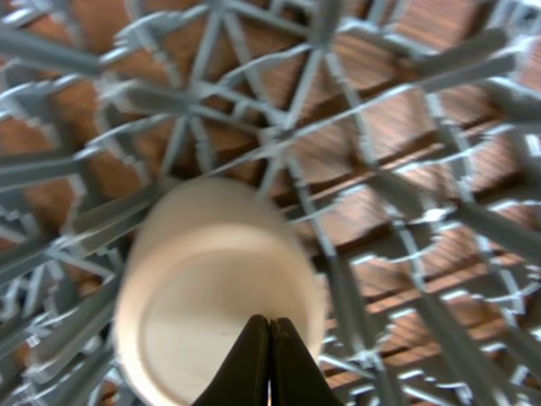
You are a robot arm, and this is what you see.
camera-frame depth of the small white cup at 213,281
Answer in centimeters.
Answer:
The estimated depth of the small white cup at 213,281 from the camera is 11.7 cm.
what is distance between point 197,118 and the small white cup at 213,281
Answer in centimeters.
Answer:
The Euclidean distance from point 197,118 to the small white cup at 213,281 measures 10.5 cm.
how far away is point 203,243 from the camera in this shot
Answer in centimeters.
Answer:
Point 203,243 sits 11.7 cm from the camera.
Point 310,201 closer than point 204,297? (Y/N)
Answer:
N
